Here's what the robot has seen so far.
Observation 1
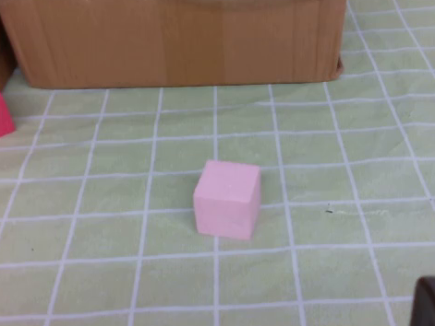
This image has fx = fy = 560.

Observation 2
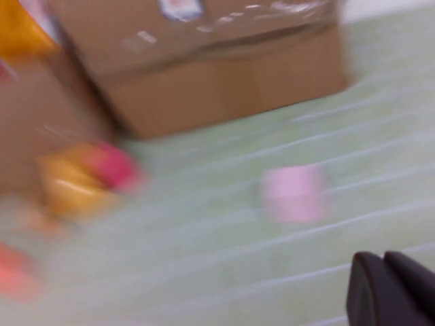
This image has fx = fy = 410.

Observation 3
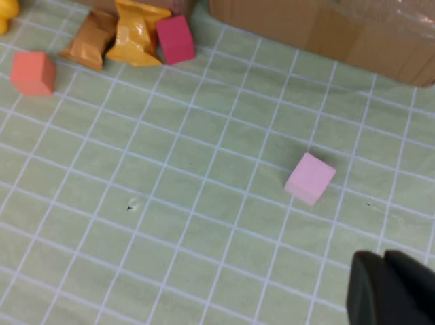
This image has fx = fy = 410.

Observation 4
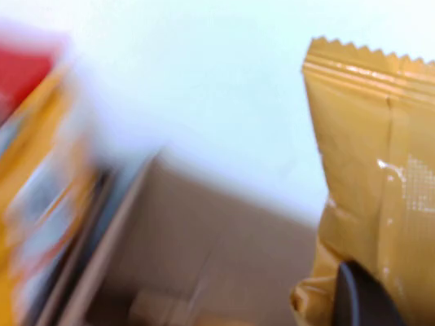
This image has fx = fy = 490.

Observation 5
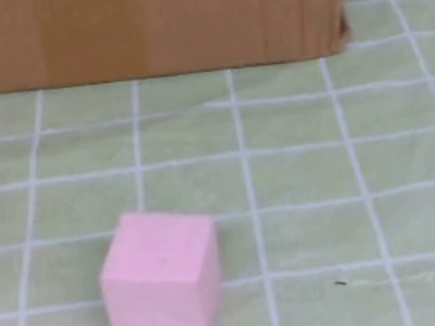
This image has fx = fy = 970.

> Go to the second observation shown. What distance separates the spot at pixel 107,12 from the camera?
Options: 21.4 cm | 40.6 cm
40.6 cm
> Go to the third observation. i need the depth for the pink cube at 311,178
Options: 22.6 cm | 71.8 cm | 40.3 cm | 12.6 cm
40.3 cm
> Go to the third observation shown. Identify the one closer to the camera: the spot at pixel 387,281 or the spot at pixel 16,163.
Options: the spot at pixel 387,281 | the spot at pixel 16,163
the spot at pixel 387,281
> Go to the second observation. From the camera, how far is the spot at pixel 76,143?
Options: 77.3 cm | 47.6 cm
47.6 cm
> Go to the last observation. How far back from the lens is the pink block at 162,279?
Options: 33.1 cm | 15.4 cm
33.1 cm
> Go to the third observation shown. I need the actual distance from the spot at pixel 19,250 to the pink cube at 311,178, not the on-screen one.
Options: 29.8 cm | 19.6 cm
29.8 cm
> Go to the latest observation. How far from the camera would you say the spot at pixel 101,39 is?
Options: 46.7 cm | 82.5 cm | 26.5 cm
46.7 cm
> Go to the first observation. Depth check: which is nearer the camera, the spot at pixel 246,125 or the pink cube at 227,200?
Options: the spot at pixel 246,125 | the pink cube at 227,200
the pink cube at 227,200
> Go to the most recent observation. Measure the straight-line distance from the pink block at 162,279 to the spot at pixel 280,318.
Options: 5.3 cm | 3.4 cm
5.3 cm
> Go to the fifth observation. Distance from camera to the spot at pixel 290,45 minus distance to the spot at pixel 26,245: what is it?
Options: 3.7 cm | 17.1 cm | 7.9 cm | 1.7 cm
7.9 cm
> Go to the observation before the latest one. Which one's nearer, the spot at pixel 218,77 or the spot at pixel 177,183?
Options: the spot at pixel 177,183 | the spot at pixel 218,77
the spot at pixel 218,77
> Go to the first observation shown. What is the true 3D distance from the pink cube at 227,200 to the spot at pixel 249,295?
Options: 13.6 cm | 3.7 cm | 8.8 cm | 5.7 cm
5.7 cm
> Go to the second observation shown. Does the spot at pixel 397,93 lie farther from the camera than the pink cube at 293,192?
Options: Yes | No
Yes
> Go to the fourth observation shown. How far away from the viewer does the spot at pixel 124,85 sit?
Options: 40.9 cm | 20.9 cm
40.9 cm
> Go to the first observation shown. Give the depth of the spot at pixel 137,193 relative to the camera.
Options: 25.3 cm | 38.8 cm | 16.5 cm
38.8 cm
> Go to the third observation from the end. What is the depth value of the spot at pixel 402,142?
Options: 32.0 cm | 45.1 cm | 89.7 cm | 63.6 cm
45.1 cm
